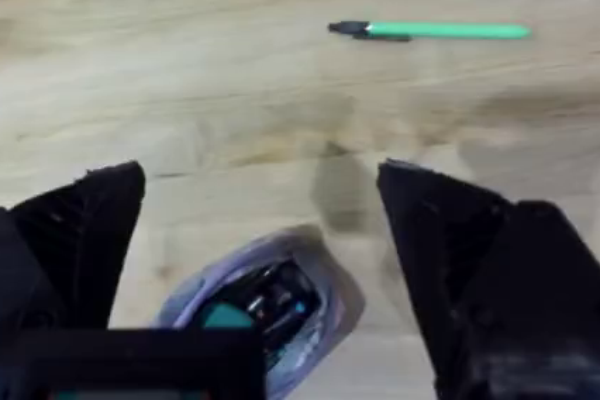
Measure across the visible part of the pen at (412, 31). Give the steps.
Real size: about 14.5 cm
Edge pixels: (330, 30), (530, 33)
Size in pixels = sqrt((530 - 330)^2 + (33 - 30)^2) = 200 px
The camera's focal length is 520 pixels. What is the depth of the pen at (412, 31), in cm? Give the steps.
Distance = focal length * real size / size in pixels = 520 * 14.5 / 200 = 37.7 cm
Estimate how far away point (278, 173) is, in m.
0.427
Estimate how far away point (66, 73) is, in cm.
51.2
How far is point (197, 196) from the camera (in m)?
0.451
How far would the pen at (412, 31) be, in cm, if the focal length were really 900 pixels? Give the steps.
Distance = focal length * real size / size in pixels = 900 * 14.5 / 200 = 65.2 cm
